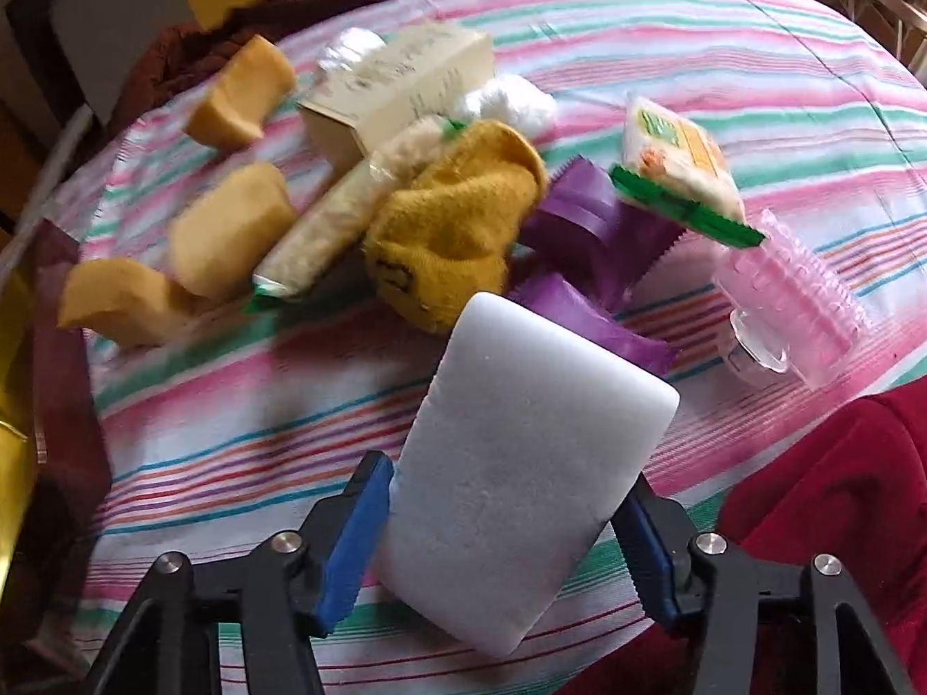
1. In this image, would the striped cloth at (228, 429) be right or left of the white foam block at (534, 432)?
Left
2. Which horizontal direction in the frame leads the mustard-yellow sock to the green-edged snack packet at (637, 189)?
Right
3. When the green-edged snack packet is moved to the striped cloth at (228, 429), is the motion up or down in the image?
Down
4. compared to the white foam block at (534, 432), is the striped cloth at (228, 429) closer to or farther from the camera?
Farther
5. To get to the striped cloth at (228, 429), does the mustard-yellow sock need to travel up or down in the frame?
Down
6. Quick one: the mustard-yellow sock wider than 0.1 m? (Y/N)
N
